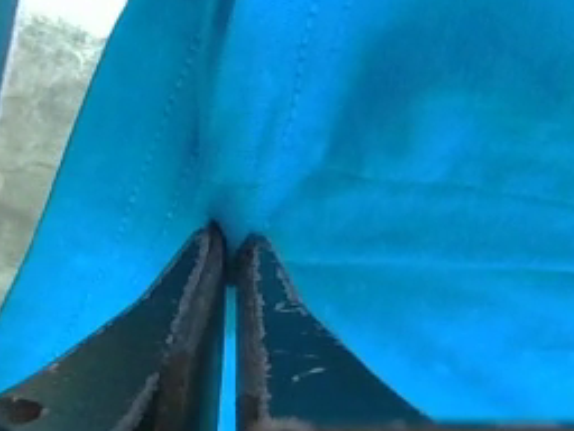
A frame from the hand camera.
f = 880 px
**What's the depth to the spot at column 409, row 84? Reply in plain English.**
I'd say 14.7 cm.

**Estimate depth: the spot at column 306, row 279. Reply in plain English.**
About 16.6 cm.

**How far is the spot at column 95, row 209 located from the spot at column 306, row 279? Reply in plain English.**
My estimate is 4.1 cm.

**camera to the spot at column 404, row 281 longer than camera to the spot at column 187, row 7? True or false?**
True.

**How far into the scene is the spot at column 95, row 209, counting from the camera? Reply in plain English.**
Estimated at 16.4 cm.

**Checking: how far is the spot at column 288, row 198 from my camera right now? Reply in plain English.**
I'd estimate 15.5 cm.

